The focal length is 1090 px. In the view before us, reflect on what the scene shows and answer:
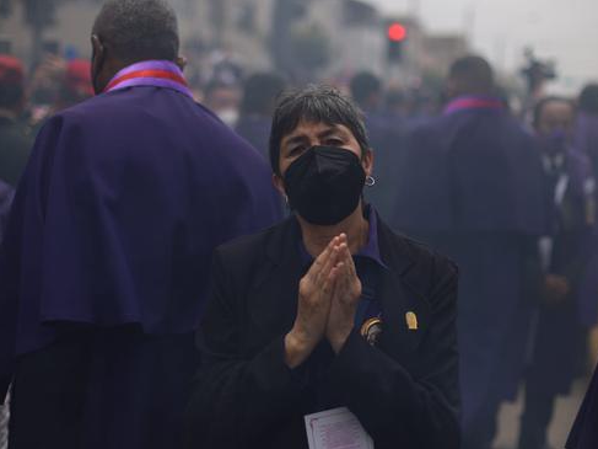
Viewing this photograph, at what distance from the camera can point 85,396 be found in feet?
9.84

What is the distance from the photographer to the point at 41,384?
9.67 ft

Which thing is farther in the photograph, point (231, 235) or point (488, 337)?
point (488, 337)

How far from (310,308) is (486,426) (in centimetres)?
393

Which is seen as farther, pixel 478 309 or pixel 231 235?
pixel 478 309

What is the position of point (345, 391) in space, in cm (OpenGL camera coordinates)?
(11, -38, -250)

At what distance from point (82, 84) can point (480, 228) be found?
2.44 meters

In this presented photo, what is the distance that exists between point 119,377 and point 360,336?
80 centimetres

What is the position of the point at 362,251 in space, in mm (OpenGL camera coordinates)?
(157, -67, -2682)

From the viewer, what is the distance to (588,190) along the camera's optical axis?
666cm

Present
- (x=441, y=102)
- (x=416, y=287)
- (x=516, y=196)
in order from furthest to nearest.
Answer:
(x=441, y=102) > (x=516, y=196) > (x=416, y=287)

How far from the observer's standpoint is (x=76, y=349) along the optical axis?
2997 millimetres

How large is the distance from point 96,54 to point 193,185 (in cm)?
56

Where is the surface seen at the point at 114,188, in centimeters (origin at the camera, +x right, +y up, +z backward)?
(-51, 10, -304)

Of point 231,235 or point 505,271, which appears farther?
point 505,271

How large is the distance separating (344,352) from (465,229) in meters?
3.66

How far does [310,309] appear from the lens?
2.49 metres

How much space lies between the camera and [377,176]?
30.4 feet

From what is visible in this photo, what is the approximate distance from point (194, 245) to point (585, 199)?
392cm

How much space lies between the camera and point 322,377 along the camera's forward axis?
2.58 m

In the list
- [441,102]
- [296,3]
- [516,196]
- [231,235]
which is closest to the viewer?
[231,235]

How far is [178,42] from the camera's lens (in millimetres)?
3431

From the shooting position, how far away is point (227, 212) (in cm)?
323
